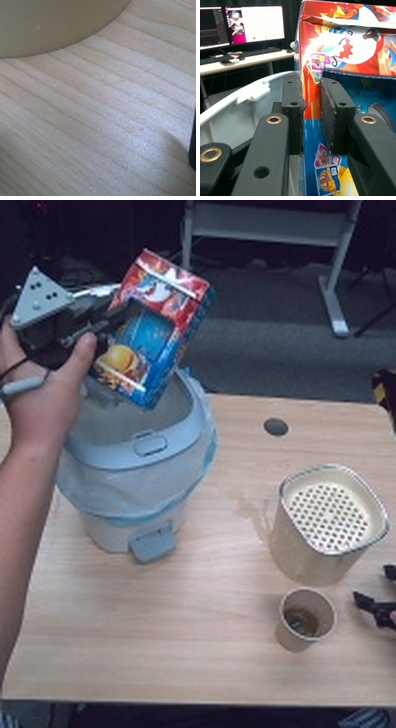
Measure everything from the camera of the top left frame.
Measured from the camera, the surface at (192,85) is 4.8 inches away.
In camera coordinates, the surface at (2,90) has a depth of 4.4 inches.
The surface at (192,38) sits 5.3 inches from the camera.
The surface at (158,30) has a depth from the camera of 5.3 inches.
